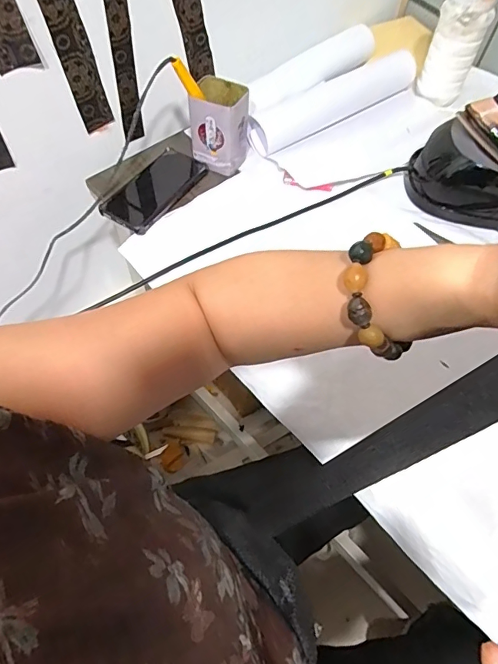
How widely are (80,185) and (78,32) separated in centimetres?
20.3

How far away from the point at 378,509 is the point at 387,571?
63.2 centimetres

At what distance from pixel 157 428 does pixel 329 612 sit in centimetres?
59.7

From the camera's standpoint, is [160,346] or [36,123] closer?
[160,346]

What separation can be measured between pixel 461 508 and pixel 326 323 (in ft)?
1.08

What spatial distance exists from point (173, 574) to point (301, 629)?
0.28 meters

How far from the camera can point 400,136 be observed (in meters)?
0.78

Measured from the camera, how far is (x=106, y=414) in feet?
0.93

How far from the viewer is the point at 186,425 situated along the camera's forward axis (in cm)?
124.1

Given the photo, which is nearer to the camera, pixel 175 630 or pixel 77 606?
pixel 77 606

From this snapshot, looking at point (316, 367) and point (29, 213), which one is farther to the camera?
point (29, 213)

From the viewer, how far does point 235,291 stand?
316 mm

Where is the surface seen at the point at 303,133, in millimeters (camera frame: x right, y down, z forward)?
(89, -325, 760)

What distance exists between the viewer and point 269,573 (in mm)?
474

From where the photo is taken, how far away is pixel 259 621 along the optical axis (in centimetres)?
39.7

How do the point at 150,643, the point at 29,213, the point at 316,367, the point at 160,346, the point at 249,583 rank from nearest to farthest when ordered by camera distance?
1. the point at 150,643
2. the point at 160,346
3. the point at 249,583
4. the point at 316,367
5. the point at 29,213

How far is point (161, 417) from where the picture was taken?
1269 millimetres

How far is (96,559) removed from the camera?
228mm

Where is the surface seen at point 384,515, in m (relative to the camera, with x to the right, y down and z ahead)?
(0.142, 0.192, 0.487)

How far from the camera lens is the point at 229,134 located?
0.66m

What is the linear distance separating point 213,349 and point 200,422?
939 millimetres

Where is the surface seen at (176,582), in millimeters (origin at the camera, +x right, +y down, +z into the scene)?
(-40, 138, 257)

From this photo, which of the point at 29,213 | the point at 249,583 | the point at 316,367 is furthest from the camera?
the point at 29,213
